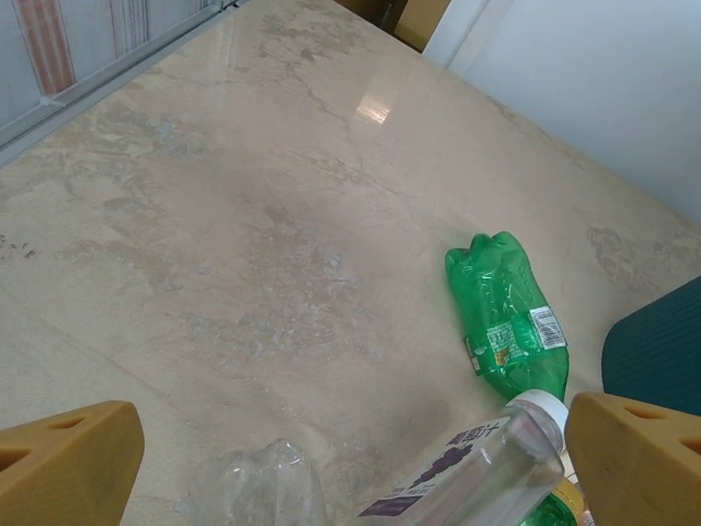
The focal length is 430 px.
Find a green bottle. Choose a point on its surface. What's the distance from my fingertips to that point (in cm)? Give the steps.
Where the fingertips would meet: at (349, 416), depth ~ 9.4 cm
Green bottle: at (517, 345), depth ~ 30.9 cm
Forward = object depth - fingertip depth = 30.9 - 9.4 = 21.5 cm
Right of the fingertips ~ 12.4 cm
Down from the fingertips ~ 2.8 cm
Straight-line distance = sqrt(forward**2 + right**2 + down**2) = sqrt(21.5**2 + 12.4**2 + 2.8**2) = 25.0 cm
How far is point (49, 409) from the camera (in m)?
0.22
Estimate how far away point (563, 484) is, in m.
0.25
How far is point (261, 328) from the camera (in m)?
0.28
